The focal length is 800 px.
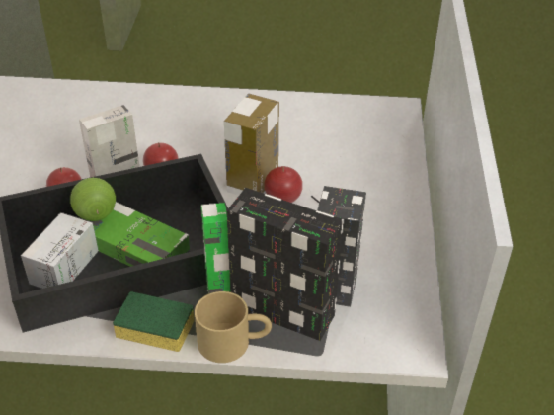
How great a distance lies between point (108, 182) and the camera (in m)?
1.467

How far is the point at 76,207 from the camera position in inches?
54.38

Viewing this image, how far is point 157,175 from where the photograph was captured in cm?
149.7

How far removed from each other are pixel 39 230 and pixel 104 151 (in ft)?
0.611

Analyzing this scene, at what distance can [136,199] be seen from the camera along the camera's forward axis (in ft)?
4.971

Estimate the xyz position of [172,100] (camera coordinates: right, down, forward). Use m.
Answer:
(-0.233, -0.238, 1.784)

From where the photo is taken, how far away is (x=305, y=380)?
2317 mm

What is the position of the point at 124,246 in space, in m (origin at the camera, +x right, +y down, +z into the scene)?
(-0.262, 0.067, 1.377)

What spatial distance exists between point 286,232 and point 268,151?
0.384m

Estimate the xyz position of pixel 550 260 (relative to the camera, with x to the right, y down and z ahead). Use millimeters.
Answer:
(937, 181, 2700)

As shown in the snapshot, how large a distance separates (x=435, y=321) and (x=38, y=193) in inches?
28.72

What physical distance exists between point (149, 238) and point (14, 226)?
263mm

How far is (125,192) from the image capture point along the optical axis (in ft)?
4.906

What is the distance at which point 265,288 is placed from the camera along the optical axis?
1.253 metres

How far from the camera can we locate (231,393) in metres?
2.282

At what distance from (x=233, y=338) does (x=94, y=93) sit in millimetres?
822

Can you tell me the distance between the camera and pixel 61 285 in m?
1.260
